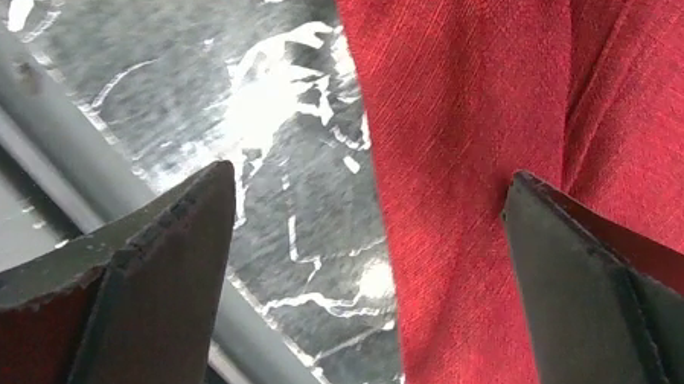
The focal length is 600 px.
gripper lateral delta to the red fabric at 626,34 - Right 2.9 inches
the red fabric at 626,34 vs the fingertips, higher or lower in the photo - Higher
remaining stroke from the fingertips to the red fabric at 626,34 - 1.6 inches
